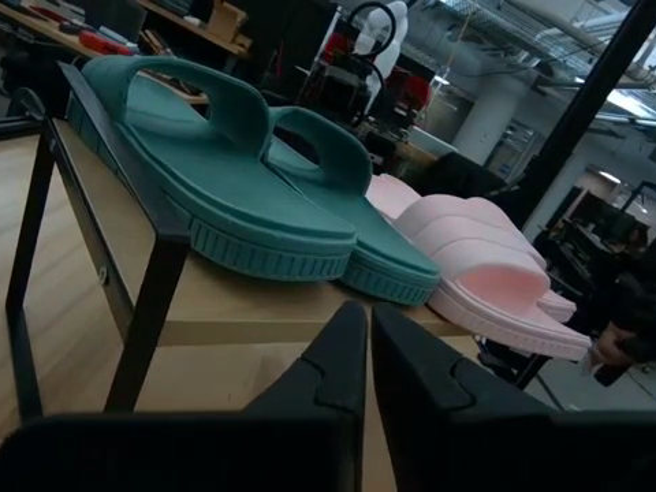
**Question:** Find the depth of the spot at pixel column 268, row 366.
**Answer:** 40.3cm.

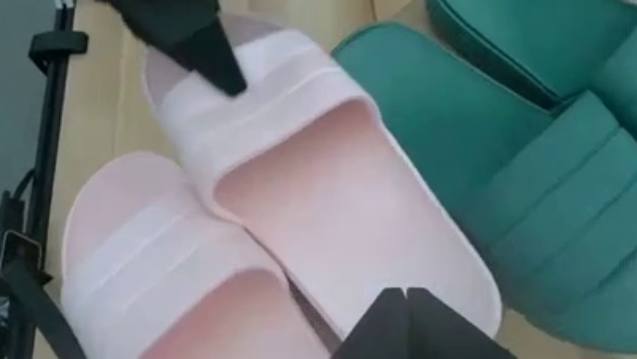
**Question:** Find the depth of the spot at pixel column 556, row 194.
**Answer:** 24.7cm.

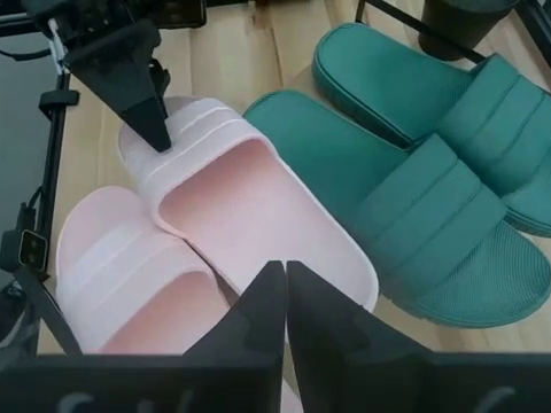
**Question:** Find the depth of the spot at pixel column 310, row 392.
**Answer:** 8.0cm.

